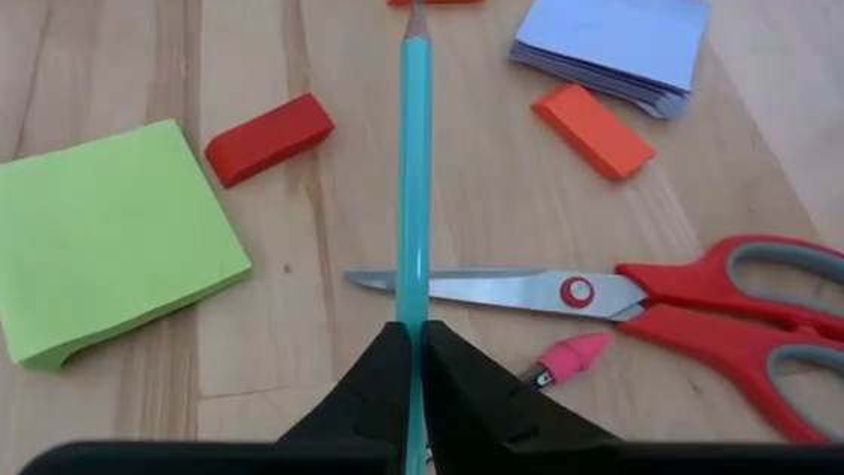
closer: the red scissors or the orange block seen at [594, 130]:
red scissors
closer: the turquoise pencil or the red block seen at [269, 137]:
turquoise pencil
the orange block seen at [594, 130] span (mm):
48
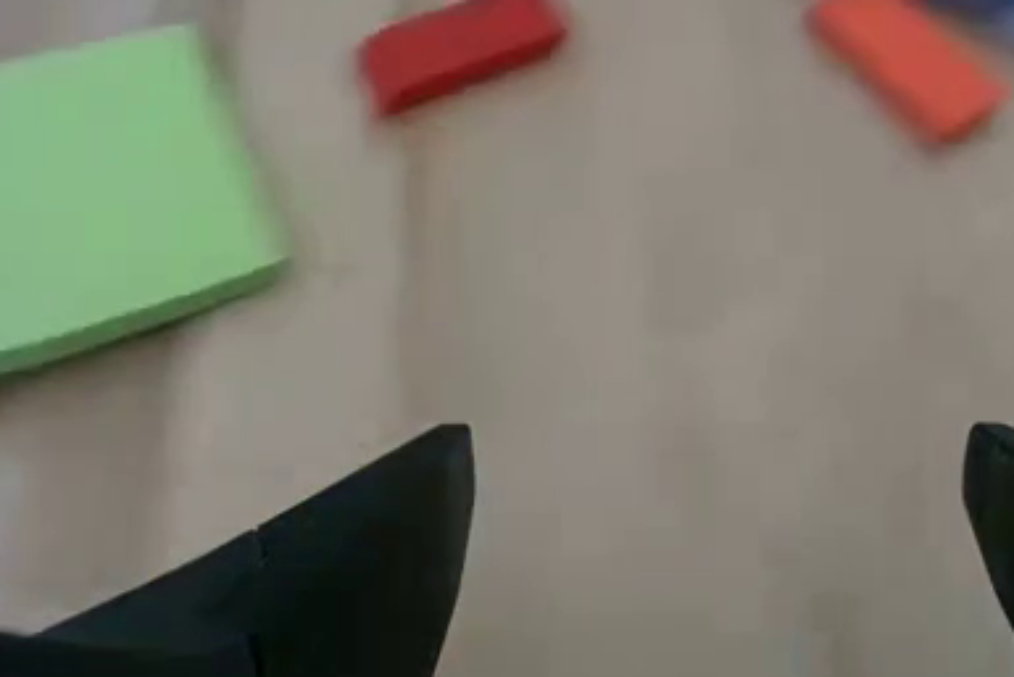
the red block span (mm):
49
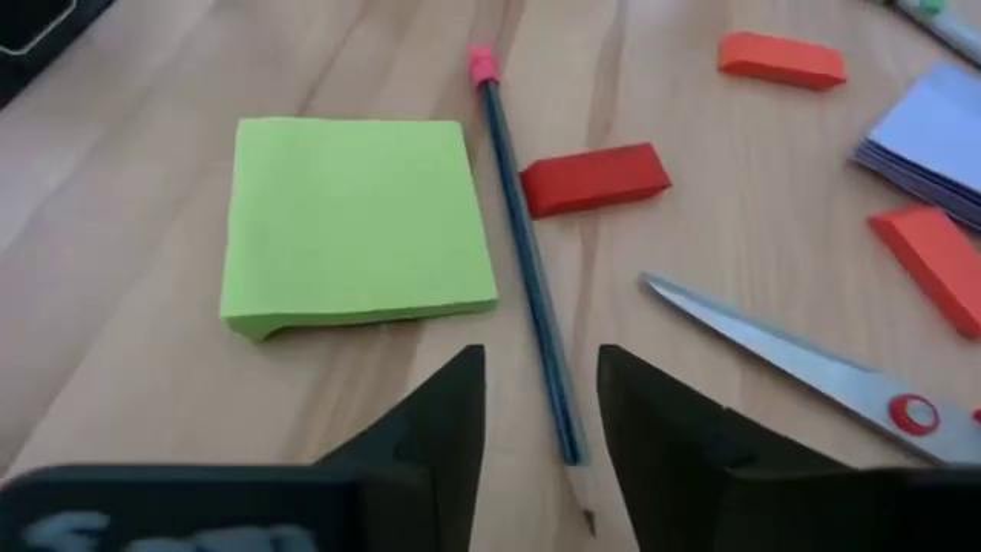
the small red block span (mm):
50
